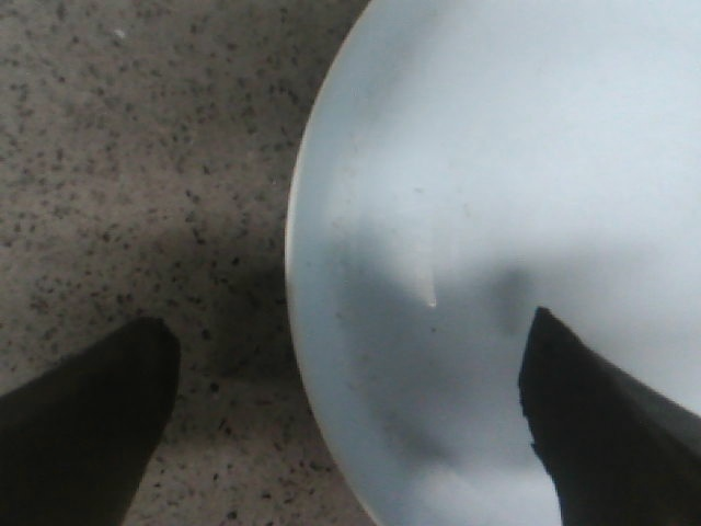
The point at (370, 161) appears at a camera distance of 5 inches.
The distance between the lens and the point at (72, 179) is 5 inches.
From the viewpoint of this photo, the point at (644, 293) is 5 inches away.
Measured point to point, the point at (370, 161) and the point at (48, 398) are 3 inches apart.
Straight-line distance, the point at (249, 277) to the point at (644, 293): 4 inches.
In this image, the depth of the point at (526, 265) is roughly 5 inches.
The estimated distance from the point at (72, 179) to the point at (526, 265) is 5 inches.
